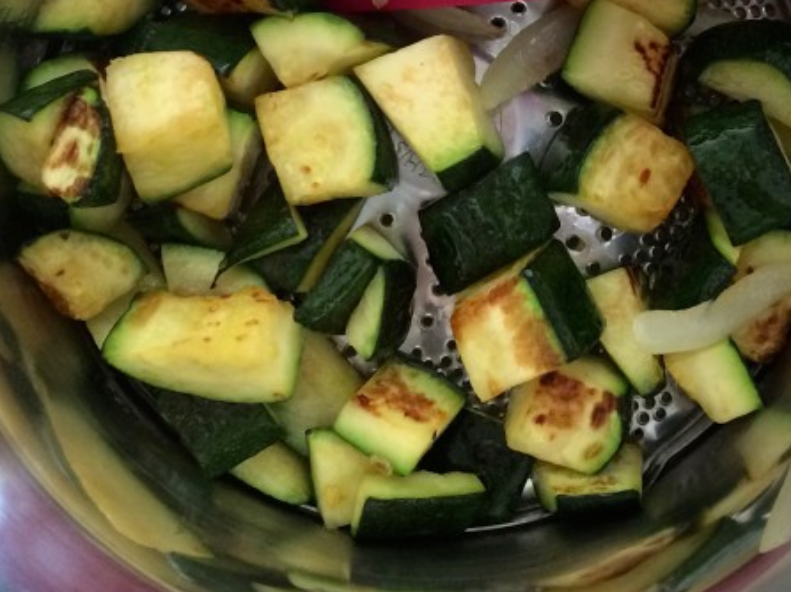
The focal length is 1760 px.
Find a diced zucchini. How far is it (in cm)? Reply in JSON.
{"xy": [208, 342], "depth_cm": 31.7}
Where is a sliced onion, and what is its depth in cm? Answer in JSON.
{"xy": [724, 309], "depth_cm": 33.8}
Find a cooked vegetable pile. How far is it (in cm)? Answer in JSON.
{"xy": [302, 233], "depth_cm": 33.5}
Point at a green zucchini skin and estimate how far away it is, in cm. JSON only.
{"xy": [781, 59], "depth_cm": 34.2}
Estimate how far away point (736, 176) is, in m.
0.329
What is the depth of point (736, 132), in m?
0.328
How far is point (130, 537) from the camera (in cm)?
31.4
